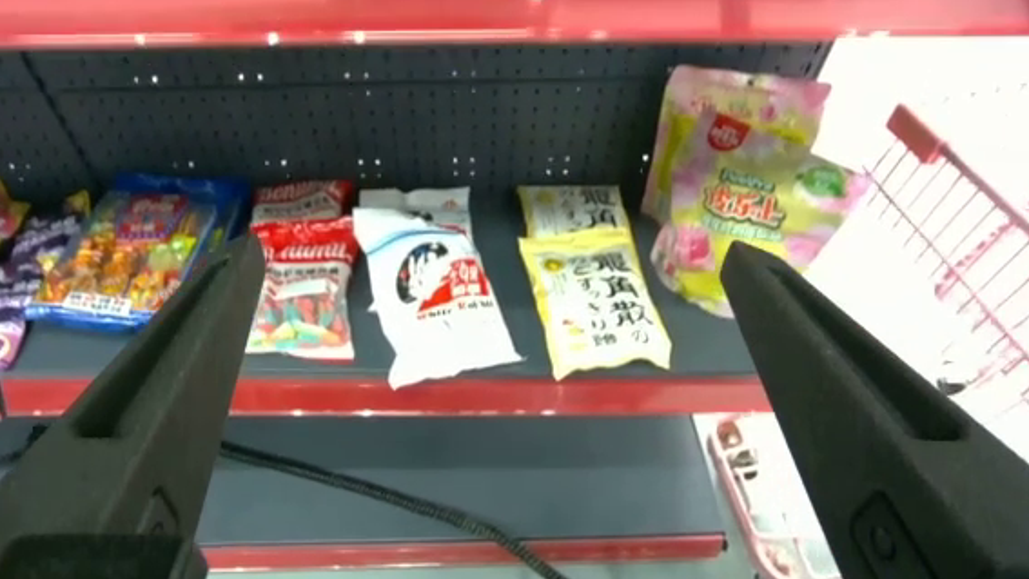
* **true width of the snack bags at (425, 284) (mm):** 116
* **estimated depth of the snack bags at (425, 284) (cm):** 60.3
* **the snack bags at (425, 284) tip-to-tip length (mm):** 170
